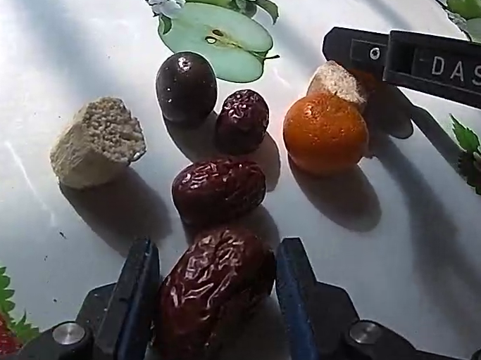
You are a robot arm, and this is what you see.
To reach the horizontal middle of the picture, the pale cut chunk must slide right.
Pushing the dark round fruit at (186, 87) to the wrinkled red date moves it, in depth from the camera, closer
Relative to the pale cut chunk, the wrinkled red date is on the right in the image.
